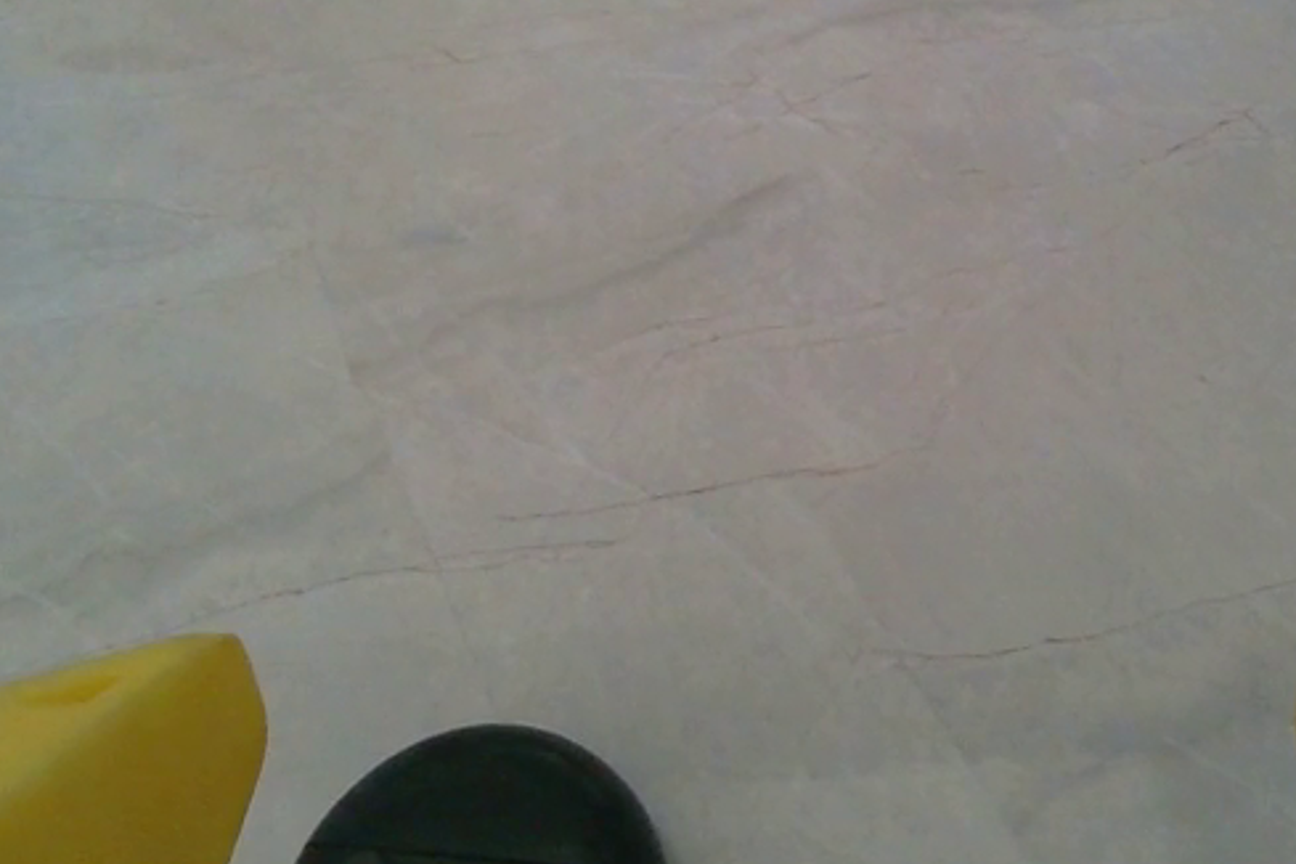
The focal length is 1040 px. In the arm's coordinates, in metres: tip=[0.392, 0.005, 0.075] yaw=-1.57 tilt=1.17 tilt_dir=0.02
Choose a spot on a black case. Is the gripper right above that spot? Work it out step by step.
Black case: pixel (475, 849)
Spot straight below the gripper: (803, 857)
Gap right in the image: about -0.040 m
Gap up in the image: about -0.003 m
Image right, in the arm's axes = (cos(yaw), sin(yaw)) = (cos(-1.57), sin(-1.57)) = (0.001, -1.000)
Image up, in the arm's axes = (-sin(yaw), cos(yaw)) = (1.000, 0.001)
Move = gap right * image right + gap up * image up = -0.040 * (0.001, -1.000) + (-0.003) * (1.000, 0.001) = (-0.003, 0.040) m
New position = tip + move = (0.392, 0.005) + (-0.003, 0.040) = (0.389, 0.045) m
Length of the move = sqrt((-0.003)^2 + 0.040^2) = 0.040 m
Lined up (within 0.02 m)? 0.040 >= 0.02, so no
